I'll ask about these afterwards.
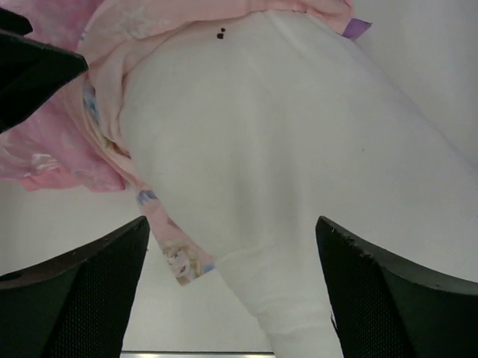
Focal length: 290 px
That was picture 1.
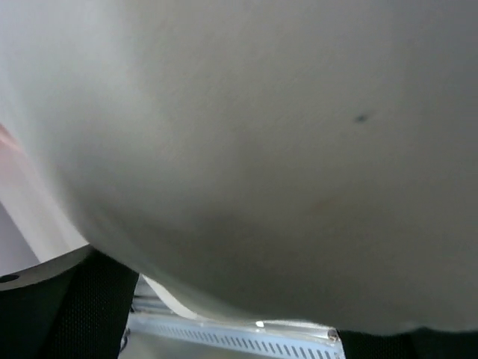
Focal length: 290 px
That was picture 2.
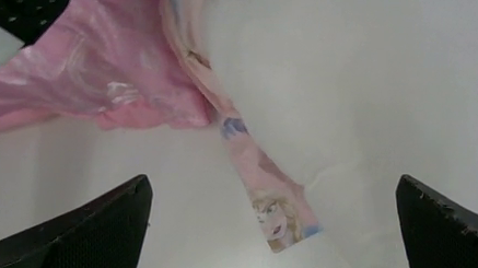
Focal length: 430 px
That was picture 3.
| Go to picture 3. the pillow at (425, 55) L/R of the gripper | Right. |
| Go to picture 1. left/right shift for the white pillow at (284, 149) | 4 centimetres right. |
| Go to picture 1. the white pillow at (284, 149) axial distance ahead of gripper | 11 centimetres. |
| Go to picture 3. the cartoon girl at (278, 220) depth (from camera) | 50 centimetres. |
